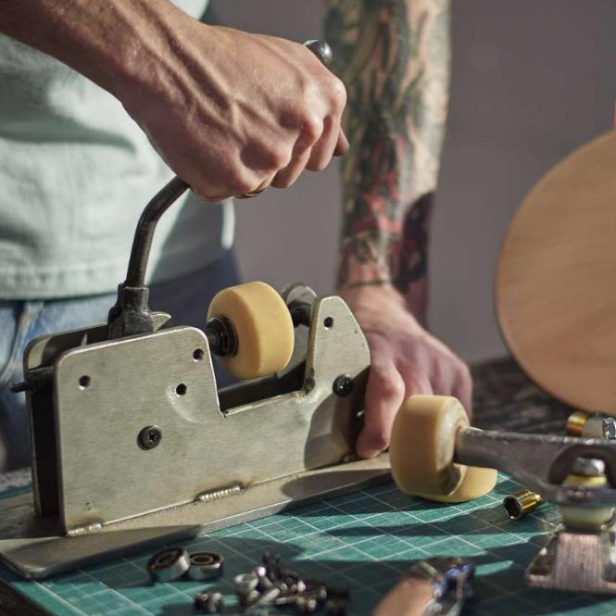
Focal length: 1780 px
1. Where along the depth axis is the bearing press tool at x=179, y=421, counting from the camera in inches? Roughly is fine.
36
